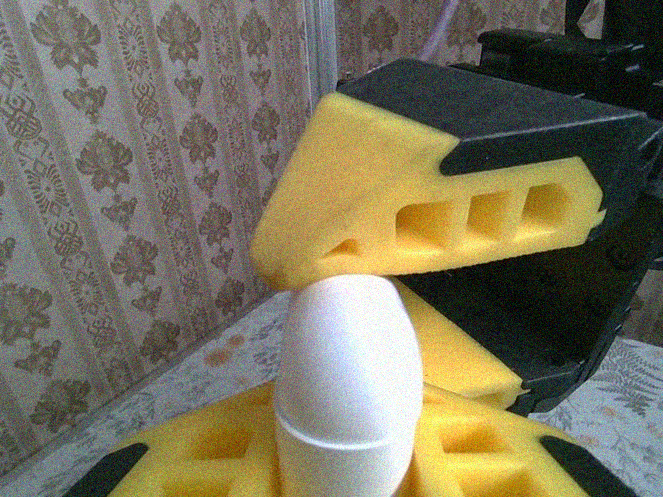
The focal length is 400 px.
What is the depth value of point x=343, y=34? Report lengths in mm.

around 720 mm

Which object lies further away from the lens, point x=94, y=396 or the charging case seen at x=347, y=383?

point x=94, y=396

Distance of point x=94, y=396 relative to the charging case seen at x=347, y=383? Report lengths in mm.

around 609 mm

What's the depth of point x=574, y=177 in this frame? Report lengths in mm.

around 68 mm

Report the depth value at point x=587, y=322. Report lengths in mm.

around 108 mm

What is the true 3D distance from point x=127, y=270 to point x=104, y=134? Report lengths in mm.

around 177 mm

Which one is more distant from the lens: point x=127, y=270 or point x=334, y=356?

point x=127, y=270

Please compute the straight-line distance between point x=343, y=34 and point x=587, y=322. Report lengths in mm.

around 735 mm

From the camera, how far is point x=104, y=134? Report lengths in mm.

around 479 mm

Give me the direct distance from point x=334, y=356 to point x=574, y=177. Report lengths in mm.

around 51 mm

